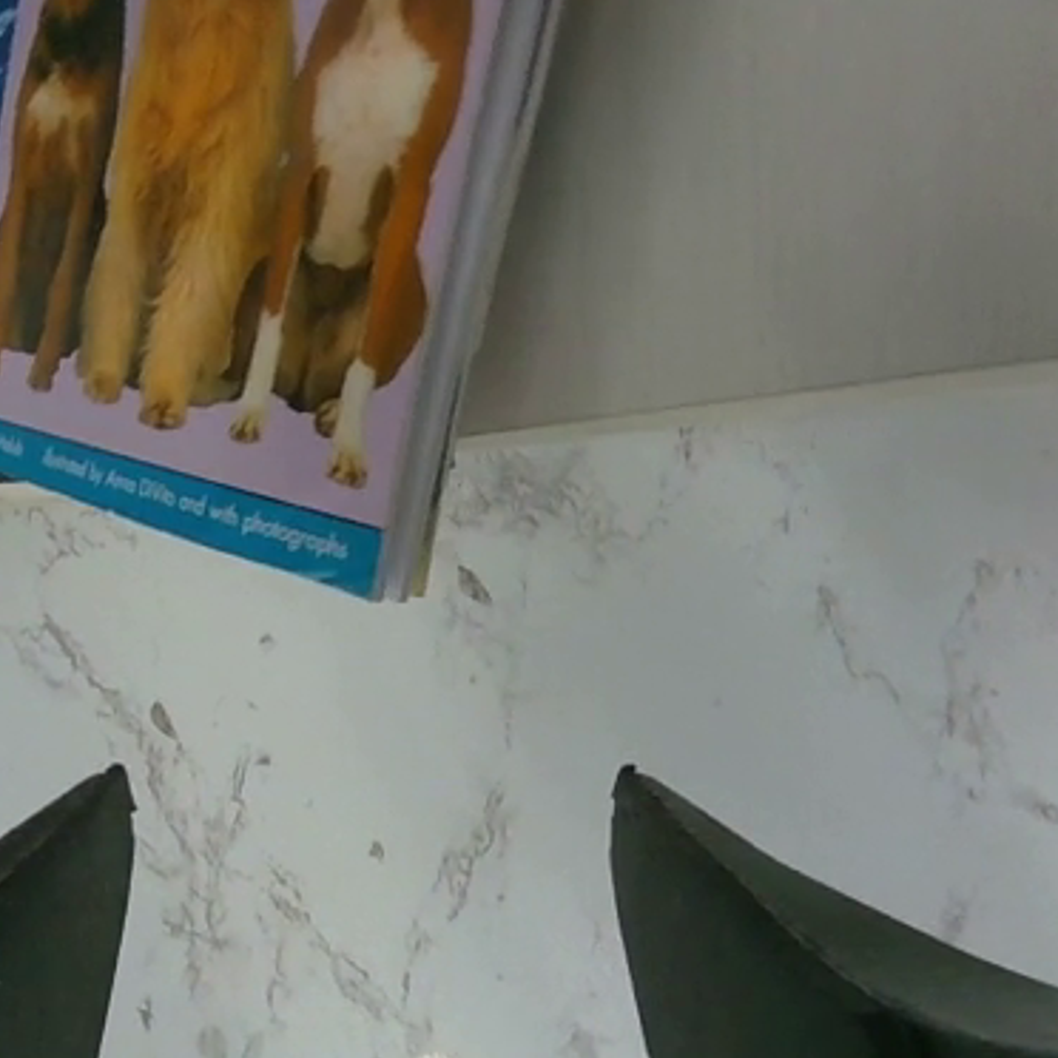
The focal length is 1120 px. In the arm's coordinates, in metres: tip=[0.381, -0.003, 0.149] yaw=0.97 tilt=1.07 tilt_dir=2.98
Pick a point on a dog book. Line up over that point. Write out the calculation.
Dog book: pixel (234, 174)
Going straight down, the gripper lands at: (735, 756)
Error right in the image: about -0.047 m
Error up in the image: about 0.108 m
Image right, in the arm's axes = (cos(yaw), sin(yaw)) = (cos(0.97), sin(0.97)) = (0.565, 0.825)
Image up, in the arm's axes = (-sin(yaw), cos(yaw)) = (-0.825, 0.565)
Move = error right * image right + error up * image up = -0.047 * (0.565, 0.825) + 0.108 * (-0.825, 0.565) = (-0.116, 0.022) m
Goal = tip + move = (0.381, -0.003) + (-0.116, 0.022) = (0.265, 0.019) m
Distance to move = sqrt((-0.116)^2 + 0.022^2) = 0.118 m
Already lined up (within 0.02 m)? 0.118 >= 0.02, so no
